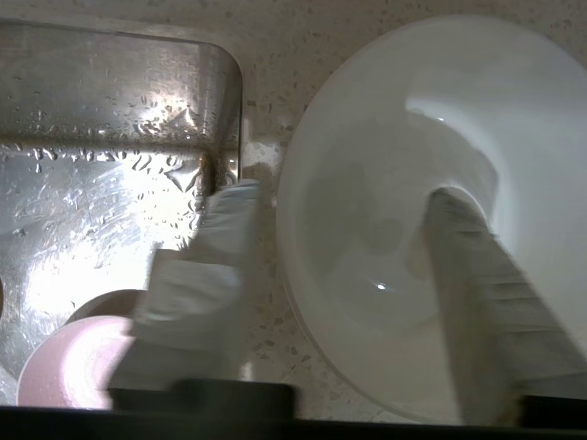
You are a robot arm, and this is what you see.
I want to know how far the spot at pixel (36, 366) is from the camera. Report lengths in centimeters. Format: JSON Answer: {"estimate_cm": 32.2}
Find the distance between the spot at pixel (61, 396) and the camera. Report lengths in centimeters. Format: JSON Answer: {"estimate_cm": 32.5}
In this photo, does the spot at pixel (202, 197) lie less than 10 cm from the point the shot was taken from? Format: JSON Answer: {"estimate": false}
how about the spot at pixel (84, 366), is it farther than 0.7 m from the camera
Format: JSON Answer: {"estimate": false}
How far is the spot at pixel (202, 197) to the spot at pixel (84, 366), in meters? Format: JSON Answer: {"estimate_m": 0.170}
